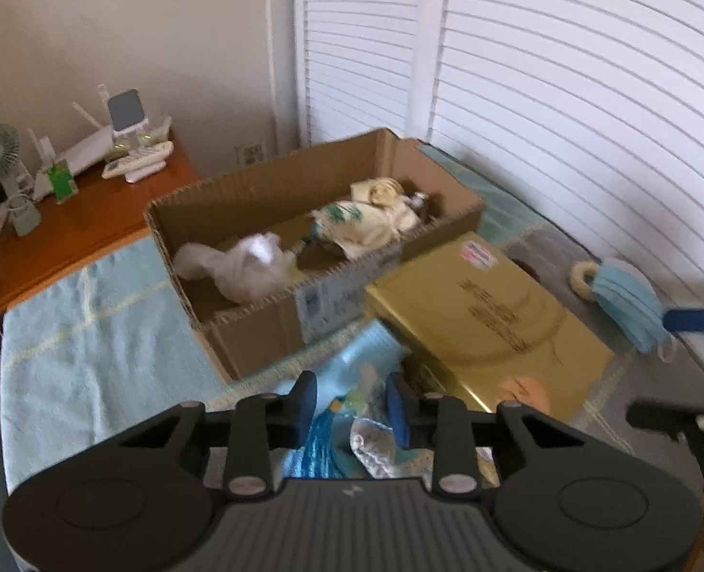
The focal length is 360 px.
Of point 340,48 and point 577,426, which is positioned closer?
point 577,426

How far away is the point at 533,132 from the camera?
13.25 inches

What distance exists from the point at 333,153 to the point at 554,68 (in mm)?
249

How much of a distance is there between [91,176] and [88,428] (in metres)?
0.562

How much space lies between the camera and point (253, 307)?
18.1 centimetres

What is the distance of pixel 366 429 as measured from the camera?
13.7cm

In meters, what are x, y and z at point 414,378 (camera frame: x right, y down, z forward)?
(0.035, 0.052, 0.196)

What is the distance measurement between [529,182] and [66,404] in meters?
0.508

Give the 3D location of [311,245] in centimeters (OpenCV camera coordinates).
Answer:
(-3.3, -3.3, 28.8)

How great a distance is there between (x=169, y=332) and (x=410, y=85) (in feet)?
1.455

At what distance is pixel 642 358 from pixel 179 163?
0.694m

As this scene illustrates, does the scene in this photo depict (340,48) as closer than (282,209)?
No

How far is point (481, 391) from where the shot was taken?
0.515ft

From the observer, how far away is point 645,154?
0.233 metres

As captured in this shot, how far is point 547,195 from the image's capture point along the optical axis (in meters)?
0.356

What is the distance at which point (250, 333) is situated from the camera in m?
0.190

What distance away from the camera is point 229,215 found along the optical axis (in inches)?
11.20

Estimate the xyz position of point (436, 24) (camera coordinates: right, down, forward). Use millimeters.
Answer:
(107, -335, 359)

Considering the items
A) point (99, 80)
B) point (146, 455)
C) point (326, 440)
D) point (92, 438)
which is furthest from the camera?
point (99, 80)

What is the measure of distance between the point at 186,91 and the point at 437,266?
78.4 cm

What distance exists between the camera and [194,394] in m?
0.216

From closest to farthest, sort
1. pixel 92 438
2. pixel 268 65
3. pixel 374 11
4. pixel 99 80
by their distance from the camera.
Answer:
pixel 92 438, pixel 374 11, pixel 99 80, pixel 268 65

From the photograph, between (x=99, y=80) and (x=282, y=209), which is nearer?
(x=282, y=209)
